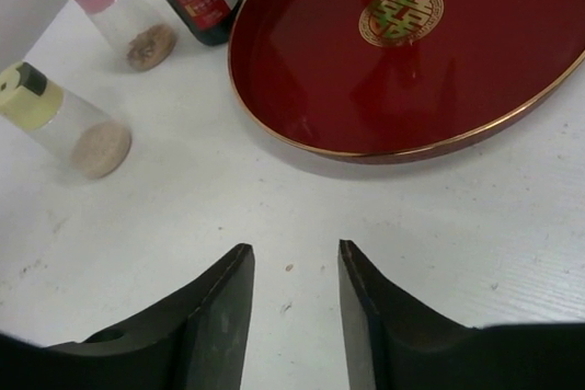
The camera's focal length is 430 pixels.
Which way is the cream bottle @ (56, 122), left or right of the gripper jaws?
left
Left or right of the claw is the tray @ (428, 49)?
right
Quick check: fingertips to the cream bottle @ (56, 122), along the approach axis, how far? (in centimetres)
about 19.8 centimeters
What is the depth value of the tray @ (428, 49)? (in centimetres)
about 32.8 centimeters
